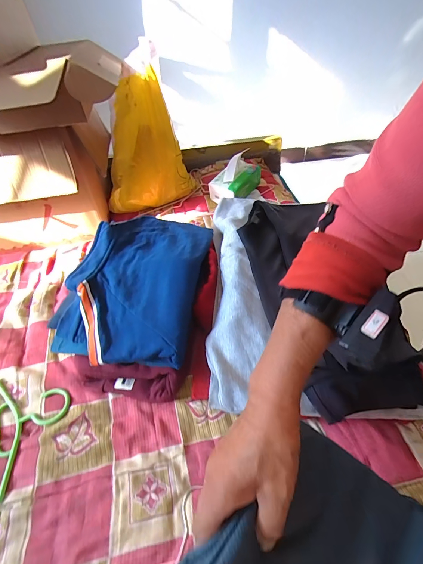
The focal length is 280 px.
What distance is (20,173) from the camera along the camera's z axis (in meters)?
0.575

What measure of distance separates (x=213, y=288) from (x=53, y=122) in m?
0.402

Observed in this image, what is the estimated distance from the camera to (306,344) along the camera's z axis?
25.3 cm

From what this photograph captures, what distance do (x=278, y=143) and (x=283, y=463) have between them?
1.017 m

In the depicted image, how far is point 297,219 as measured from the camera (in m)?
0.641

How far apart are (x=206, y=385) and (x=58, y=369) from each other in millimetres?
266

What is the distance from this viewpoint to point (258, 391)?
0.836 ft

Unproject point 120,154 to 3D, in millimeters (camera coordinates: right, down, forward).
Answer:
(-244, -344, 758)

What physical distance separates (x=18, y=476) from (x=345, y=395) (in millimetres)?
461

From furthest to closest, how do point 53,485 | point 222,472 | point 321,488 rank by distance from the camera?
point 53,485 > point 321,488 > point 222,472

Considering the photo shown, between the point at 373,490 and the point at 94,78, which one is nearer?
the point at 373,490

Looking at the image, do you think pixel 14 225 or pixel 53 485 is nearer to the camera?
pixel 53 485

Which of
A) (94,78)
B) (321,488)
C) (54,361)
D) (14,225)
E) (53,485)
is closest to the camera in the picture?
(321,488)

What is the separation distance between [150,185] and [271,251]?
16.68 inches

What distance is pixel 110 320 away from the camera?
46.2 cm

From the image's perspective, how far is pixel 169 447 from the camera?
16.16 inches

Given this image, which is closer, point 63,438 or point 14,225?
point 63,438

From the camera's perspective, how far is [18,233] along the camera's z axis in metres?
0.703

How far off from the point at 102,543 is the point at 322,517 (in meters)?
0.270

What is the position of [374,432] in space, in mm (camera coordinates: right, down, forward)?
(233, 215, 403)

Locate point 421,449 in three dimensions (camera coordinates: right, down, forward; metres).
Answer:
(0.284, 0.226, 0.382)

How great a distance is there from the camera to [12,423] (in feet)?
1.470

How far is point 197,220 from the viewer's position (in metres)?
0.799
